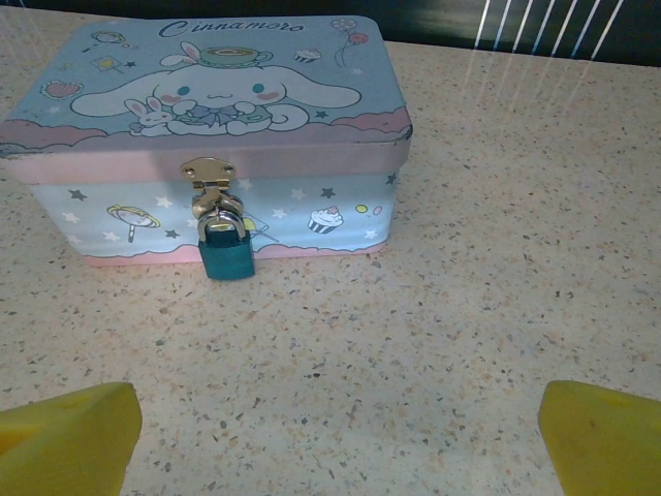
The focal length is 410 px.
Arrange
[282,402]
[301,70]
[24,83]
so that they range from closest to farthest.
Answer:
[282,402], [301,70], [24,83]

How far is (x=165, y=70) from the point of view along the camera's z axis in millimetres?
198

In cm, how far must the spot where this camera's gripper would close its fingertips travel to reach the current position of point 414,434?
8.7

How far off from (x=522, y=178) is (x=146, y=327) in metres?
0.243

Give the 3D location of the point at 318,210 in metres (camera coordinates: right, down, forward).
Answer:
(-0.006, -0.020, 0.193)

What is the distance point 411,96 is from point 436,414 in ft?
0.834

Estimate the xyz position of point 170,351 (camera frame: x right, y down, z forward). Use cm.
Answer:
(-7.4, 4.6, 18.5)

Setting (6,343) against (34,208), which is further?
(34,208)

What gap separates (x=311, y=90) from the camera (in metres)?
0.188

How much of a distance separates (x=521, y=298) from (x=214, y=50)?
0.206m

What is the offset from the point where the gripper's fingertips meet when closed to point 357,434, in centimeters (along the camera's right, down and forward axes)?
(0.9, 3.9, 7.0)

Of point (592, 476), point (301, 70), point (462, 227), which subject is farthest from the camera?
point (462, 227)

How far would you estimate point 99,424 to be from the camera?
81 mm

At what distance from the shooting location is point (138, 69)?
0.651 feet

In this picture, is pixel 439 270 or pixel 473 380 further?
pixel 439 270

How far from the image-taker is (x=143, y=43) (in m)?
0.215

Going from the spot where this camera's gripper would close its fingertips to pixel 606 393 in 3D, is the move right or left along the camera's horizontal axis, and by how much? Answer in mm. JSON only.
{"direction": "right", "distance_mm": 55}

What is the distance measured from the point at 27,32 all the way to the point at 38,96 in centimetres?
30.9

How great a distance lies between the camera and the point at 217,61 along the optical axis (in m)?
0.204

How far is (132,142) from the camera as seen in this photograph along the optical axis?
0.529 ft

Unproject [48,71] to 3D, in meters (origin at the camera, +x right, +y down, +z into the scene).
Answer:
(-0.140, -0.089, 0.197)

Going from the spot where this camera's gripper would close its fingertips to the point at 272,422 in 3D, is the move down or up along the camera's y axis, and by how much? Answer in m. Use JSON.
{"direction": "down", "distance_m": 0.035}

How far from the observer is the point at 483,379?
17.8 centimetres

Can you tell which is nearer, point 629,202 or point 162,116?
point 162,116

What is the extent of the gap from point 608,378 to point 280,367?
14.7 centimetres

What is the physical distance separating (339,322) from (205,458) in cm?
8.1

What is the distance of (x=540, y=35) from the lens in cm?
38.1
